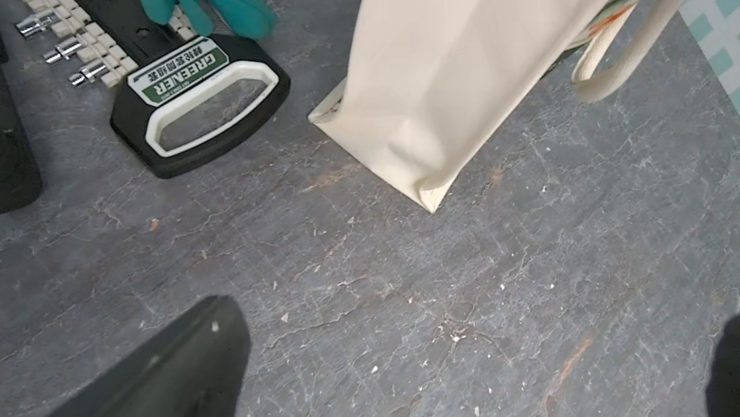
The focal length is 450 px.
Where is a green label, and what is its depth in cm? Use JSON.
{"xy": [196, 60], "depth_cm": 34.5}
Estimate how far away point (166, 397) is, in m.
0.072
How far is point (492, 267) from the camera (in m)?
0.417
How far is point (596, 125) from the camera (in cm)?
50.8
